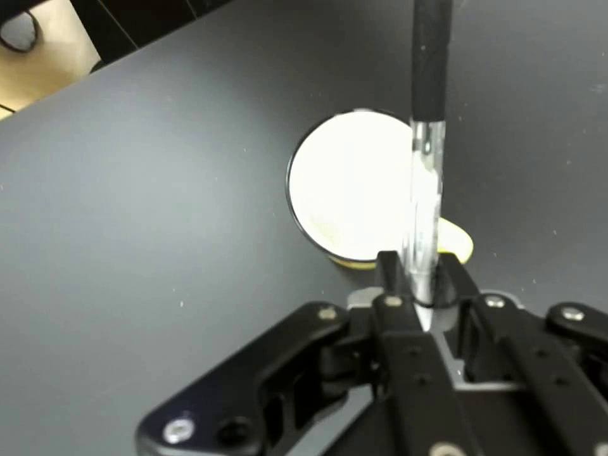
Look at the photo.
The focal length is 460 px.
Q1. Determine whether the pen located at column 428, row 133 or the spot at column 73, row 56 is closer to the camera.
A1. pen located at column 428, row 133

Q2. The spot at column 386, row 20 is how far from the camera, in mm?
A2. 394

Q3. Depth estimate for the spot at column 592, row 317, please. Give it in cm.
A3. 11.4

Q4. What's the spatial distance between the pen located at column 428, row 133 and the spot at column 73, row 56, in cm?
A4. 135.8

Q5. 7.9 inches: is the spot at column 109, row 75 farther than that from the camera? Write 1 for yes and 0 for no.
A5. 1

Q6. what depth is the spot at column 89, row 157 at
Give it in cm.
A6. 39.6

